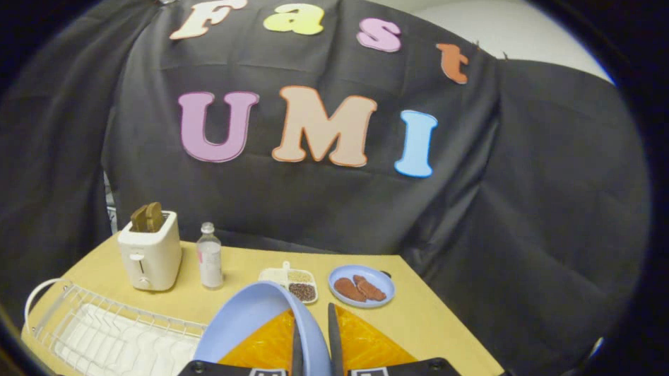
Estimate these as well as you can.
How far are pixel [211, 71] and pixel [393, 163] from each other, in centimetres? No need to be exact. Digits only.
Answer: 81
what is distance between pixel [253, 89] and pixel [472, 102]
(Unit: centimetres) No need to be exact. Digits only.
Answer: 95
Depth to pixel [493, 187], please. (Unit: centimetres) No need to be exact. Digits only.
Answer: 88
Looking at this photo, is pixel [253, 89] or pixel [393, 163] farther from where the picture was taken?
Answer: pixel [393, 163]
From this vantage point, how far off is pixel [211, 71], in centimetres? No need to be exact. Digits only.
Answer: 67
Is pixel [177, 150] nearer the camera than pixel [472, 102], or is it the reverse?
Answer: pixel [177, 150]
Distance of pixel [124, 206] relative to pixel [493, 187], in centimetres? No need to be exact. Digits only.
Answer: 165
